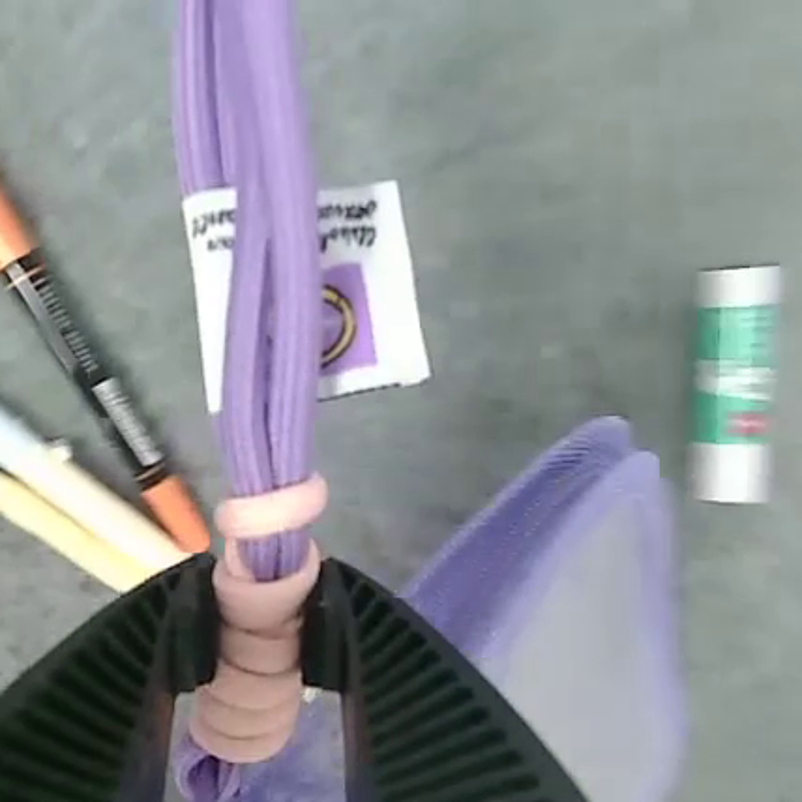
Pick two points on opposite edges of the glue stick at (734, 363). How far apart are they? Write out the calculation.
Real size ≈ 8.4 cm
Edges: (729, 503), (739, 267)
Apparent size = √((739 − 729)² + (503 − 267)²) = 236 px
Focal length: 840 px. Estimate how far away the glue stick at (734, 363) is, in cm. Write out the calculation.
Depth = focal length × real size ÷ apparent size = 840 × 8.4 ÷ 236 = 29.9 cm
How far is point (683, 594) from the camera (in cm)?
31.9
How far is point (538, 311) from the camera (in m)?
0.288
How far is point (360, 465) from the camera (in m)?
0.279
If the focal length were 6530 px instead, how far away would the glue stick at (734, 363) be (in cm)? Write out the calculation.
Depth = focal length × real size ÷ apparent size = 6530 × 8.4 ÷ 236 = 232.4 cm
